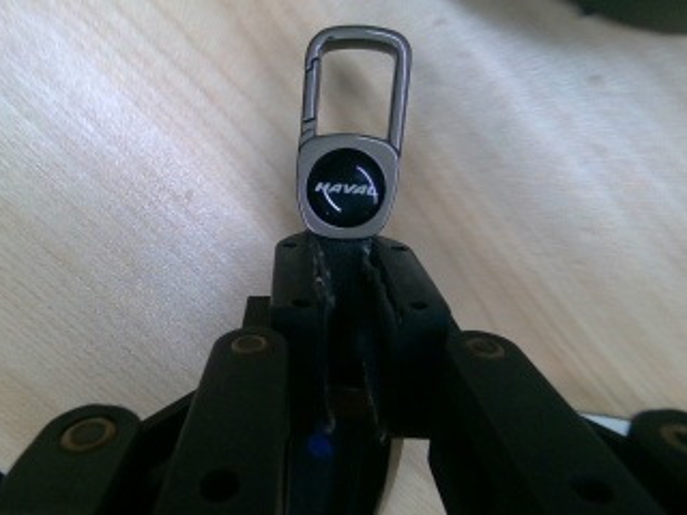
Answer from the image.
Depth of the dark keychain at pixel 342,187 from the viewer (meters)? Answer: 0.092 m
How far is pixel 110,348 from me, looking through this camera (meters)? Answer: 0.126 m
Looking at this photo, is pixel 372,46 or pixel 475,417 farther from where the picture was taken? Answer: pixel 372,46
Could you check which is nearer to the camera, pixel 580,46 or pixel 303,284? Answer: pixel 303,284
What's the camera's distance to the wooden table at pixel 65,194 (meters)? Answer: 0.114 m
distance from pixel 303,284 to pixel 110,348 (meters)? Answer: 0.076 m
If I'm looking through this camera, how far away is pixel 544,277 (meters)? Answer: 0.131 m
